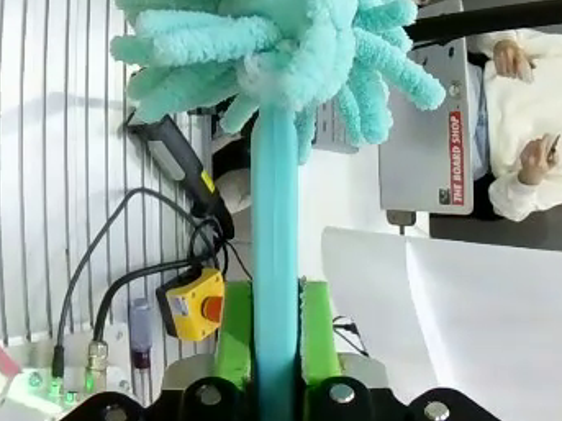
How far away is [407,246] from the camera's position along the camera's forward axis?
0.658m

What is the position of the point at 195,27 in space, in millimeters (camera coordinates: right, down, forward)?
(-15, -33, 104)

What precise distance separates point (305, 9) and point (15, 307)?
0.431 meters

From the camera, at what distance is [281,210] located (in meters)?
0.118

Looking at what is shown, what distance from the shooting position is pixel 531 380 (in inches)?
23.76

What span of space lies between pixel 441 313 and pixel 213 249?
10.70 inches

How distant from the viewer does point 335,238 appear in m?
0.732

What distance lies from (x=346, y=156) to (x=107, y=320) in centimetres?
56.5

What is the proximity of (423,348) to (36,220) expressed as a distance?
1.487ft

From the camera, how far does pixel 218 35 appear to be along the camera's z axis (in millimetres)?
102

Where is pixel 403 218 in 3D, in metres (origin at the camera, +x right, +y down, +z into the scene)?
(0.227, 0.016, 1.078)

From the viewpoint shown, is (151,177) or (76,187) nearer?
(76,187)

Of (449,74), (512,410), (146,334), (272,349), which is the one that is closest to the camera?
(272,349)

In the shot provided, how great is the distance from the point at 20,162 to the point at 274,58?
1.370 ft

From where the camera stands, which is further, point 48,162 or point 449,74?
point 449,74

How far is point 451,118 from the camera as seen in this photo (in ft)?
3.127

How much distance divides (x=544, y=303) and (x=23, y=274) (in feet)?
1.636

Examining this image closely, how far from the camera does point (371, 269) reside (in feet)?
2.313

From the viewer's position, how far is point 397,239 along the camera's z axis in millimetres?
664

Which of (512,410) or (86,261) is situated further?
(512,410)

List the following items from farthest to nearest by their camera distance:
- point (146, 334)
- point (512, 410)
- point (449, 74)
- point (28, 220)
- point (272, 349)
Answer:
1. point (449, 74)
2. point (512, 410)
3. point (146, 334)
4. point (28, 220)
5. point (272, 349)

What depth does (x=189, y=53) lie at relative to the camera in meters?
0.101

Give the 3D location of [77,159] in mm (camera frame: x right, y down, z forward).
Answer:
(-181, -44, 504)
